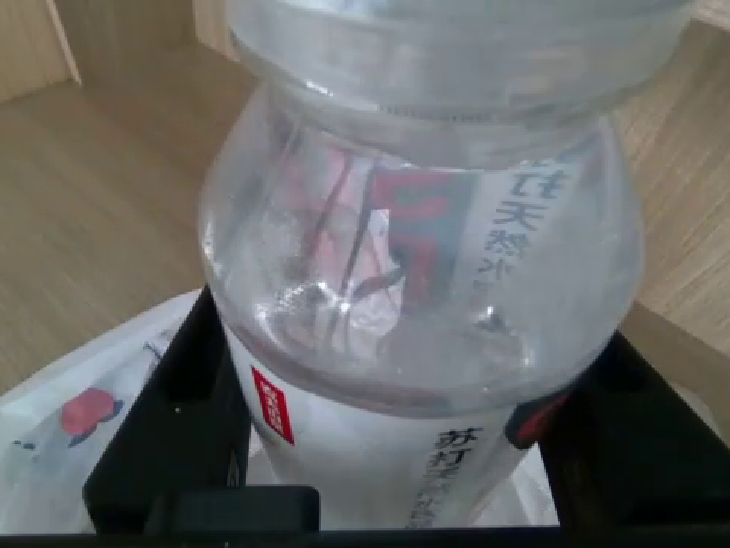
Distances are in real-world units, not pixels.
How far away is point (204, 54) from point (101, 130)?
152 mm

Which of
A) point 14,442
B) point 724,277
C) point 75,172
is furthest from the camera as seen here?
point 75,172

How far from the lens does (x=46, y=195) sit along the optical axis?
371 millimetres

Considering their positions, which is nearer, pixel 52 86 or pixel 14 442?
pixel 14 442

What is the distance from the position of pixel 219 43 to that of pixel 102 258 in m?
0.283

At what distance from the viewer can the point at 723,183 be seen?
283 mm

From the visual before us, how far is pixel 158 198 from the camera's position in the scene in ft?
1.248

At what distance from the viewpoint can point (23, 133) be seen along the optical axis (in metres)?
0.412

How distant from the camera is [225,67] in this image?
19.73 inches

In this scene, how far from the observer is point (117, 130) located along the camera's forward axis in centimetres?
42.7

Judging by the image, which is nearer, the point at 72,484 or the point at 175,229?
the point at 72,484

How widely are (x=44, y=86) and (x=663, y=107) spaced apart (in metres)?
0.510

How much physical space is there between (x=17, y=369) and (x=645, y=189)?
0.394m

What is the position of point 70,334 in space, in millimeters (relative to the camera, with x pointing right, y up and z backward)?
(-185, -38, -301)

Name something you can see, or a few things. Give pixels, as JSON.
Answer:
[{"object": "bottle", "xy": [422, 289]}]

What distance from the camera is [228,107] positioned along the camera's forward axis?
461 millimetres

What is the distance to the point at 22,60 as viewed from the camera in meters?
0.430

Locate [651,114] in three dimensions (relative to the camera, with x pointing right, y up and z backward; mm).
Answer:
(162, 90, -290)
